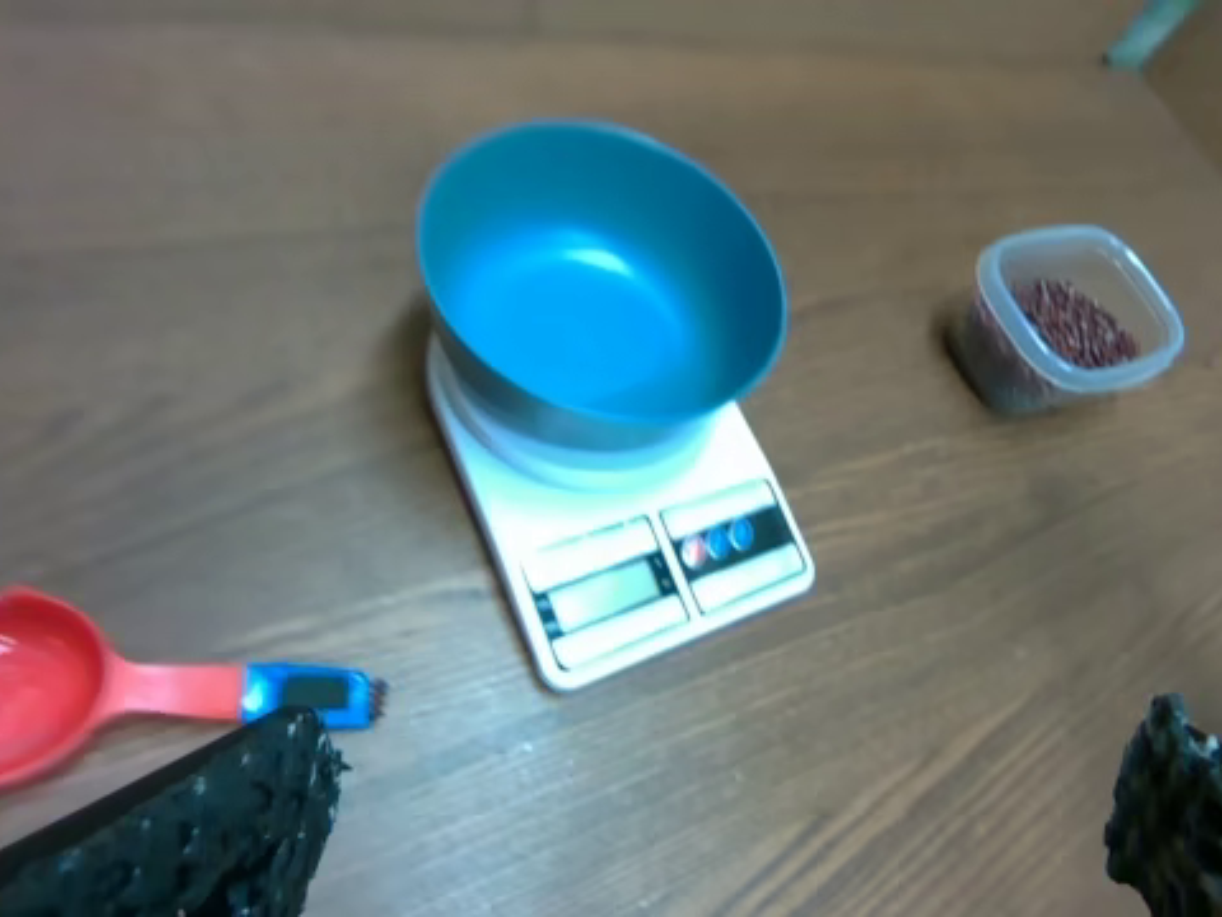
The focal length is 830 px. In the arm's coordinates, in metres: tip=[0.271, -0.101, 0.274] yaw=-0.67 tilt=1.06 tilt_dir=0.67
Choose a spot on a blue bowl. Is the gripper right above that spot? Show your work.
Blue bowl: at (596, 255)
Where the gripper would land: (459, 903)
Offset right in the picture ≈ 0.013 m
Offset up in the picture ≈ 0.305 m
Picture right, in the arm's axes = (cos(yaw), sin(yaw)) = (cos(-0.67), sin(-0.67)) = (0.784, -0.621)
Picture up, in the arm's axes = (-sin(yaw), cos(yaw)) = (0.621, 0.784)
Move = offset right · picture right + offset up · picture up = 0.013 · (0.784, -0.621) + 0.305 · (0.621, 0.784) = (0.200, 0.231) m
Target = tip + move = (0.271, -0.101) + (0.200, 0.231) = (0.471, 0.130) m
Distance to move = √(0.200² + 0.231²) = 0.306 m
Lined up (within 0.02 m)? 0.306 ≥ 0.02, so no
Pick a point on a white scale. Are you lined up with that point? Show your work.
White scale: at (647, 543)
Where the gripper would land: (459, 903)
Offset right in the picture ≈ 0.059 m
Offset up in the picture ≈ 0.157 m
Picture right, in the arm's axes = (cos(yaw), sin(yaw)) = (cos(-0.67), sin(-0.67)) = (0.784, -0.621)
Picture up, in the arm's axes = (-sin(yaw), cos(yaw)) = (0.621, 0.784)
Move = offset right · picture right + offset up · picture up = 0.059 · (0.784, -0.621) + 0.157 · (0.621, 0.784) = (0.144, 0.086) m
Target = tip + move = (0.271, -0.101) + (0.144, 0.086) = (0.415, -0.015) m
Distance to move = √(0.144² + 0.086²) = 0.168 m
Lined up (within 0.02 m)? 0.168 ≥ 0.02, so no
